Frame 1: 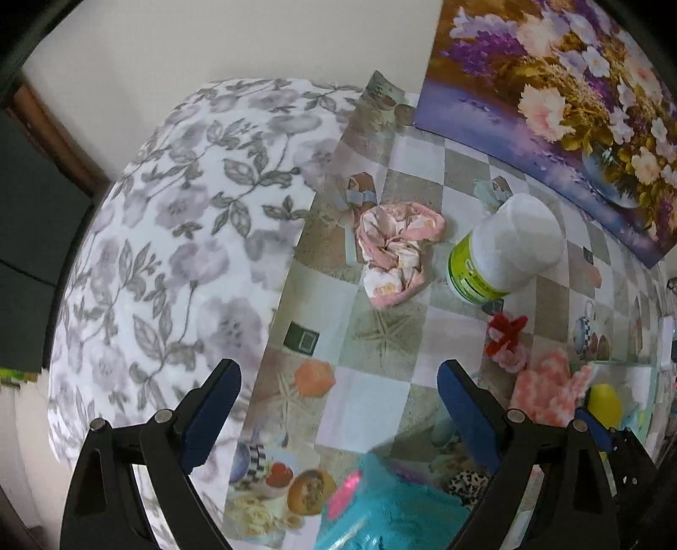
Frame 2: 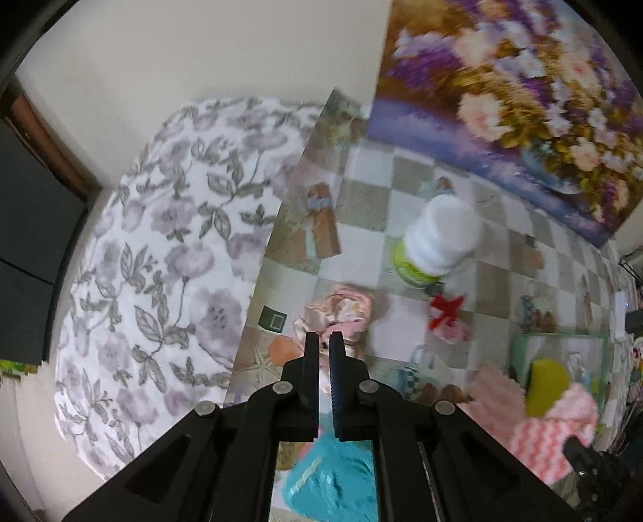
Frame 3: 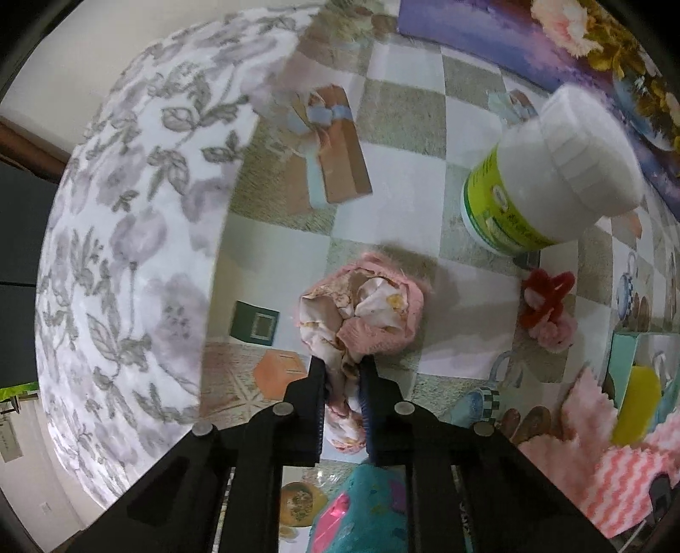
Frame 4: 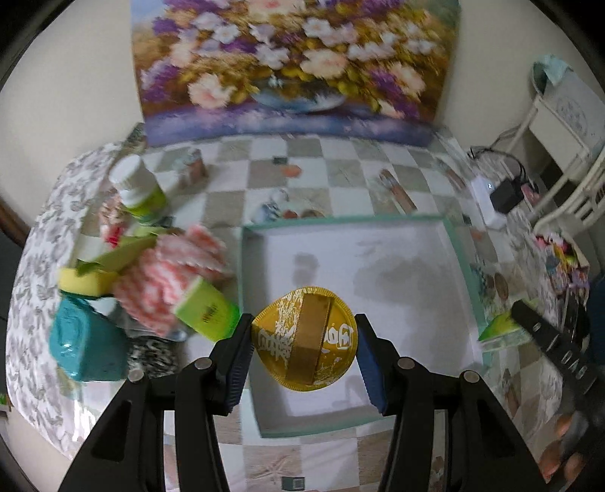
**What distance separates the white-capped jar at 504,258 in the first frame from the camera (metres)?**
0.134 meters

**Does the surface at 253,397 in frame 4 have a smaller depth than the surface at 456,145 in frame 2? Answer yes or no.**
yes

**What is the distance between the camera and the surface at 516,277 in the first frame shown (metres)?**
0.138 meters

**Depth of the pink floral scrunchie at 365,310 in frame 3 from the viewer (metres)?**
0.112 meters

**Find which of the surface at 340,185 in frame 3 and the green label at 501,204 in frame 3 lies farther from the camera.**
the surface at 340,185 in frame 3

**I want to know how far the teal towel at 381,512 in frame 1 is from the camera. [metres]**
0.094 meters

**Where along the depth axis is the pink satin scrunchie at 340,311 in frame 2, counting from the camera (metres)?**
0.227 meters

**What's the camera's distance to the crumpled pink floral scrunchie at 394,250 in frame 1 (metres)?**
0.197 meters

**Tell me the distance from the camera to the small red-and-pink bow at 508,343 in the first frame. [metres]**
0.181 meters

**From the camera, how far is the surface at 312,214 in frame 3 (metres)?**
0.139 meters

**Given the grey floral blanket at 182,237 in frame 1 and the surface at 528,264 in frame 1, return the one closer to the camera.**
the surface at 528,264 in frame 1

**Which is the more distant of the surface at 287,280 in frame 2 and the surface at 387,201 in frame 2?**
the surface at 387,201 in frame 2

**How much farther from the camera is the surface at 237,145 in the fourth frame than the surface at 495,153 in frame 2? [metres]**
0.109 meters

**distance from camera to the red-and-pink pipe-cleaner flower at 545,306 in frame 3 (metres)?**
0.118 meters

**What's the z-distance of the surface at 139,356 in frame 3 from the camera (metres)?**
0.145 meters

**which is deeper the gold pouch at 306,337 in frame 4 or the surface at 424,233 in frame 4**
the surface at 424,233 in frame 4

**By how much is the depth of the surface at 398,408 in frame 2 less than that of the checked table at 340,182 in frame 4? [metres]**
0.269 meters

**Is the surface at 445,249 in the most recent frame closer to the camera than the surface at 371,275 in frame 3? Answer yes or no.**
no

